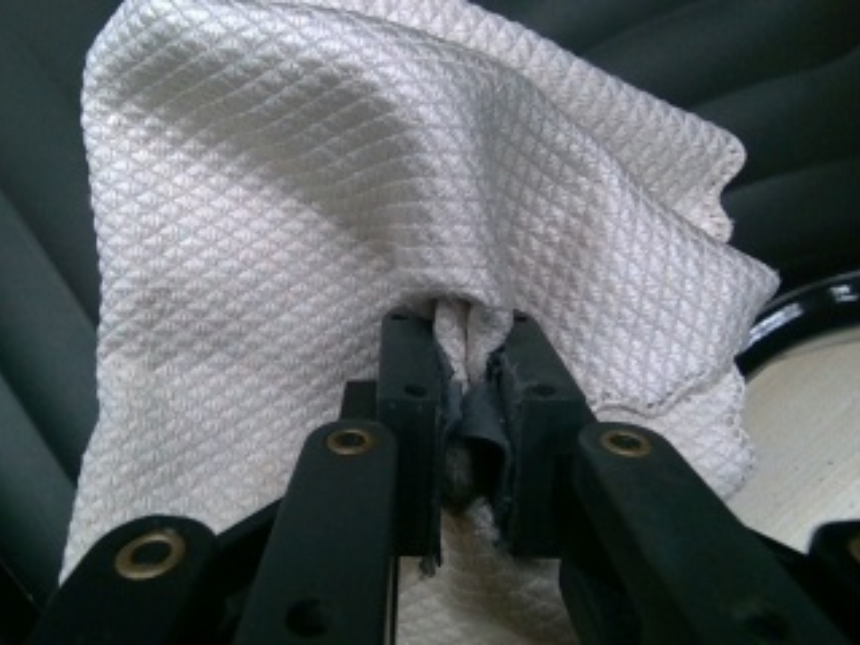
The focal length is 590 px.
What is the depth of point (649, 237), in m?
0.133
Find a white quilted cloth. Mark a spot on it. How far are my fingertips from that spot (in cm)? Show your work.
Where the fingertips would meet: at (451, 361), depth ~ 11.4 cm
White quilted cloth: at (366, 154), depth ~ 10.6 cm
Ahead = object depth - fingertip depth = 10.6 - 11.4 = -0.8 cm
Right of the fingertips ~ -1.6 cm
Down from the fingertips ~ -3.8 cm
Straight-line distance = sqrt(ahead**2 + right**2 + down**2) = sqrt((-0.8)**2 + (-1.6)**2 + (-3.8)**2) = 4.2 cm
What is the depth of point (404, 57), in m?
0.097
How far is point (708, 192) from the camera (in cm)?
16.5
